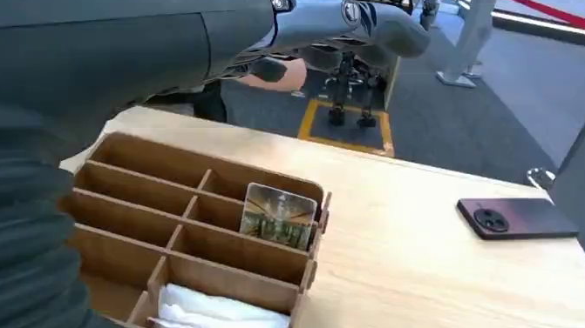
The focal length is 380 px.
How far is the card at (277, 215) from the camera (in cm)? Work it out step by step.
True size ≈ 5.5 cm
Edge pixels: (243, 206), (315, 226)
Apparent size = sqrt((315 - 243)^2 + (226 - 206)^2) = 75 px
Depth = focal length * true size / apparent size = 380 * 5.5 / 75 = 27.9 cm
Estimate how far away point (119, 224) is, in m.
0.287
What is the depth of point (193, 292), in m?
0.262
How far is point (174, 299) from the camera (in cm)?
25.7
